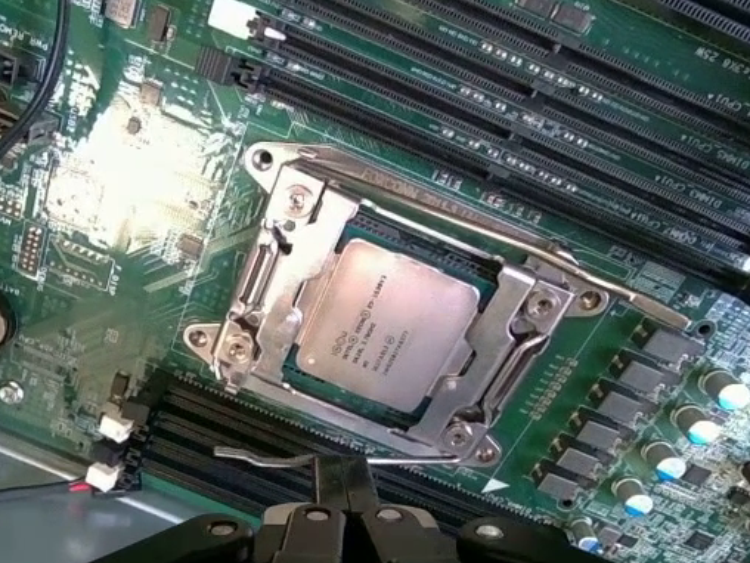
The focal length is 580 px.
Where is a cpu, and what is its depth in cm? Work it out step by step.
Pixel: (387, 330)
Endpoints: (321, 297), (448, 357)
Size in pixels = √((448 − 321)² + (357 − 297)²) = 140 px
True size ≈ 3.8 cm
Depth = focal length × true size ÷ size in pixels = 580 × 3.8 ÷ 140 = 15.7 cm
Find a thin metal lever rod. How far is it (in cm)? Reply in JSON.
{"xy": [263, 461], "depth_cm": 18.2}
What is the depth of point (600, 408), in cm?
15.8
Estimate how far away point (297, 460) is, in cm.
18.0
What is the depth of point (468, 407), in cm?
16.4
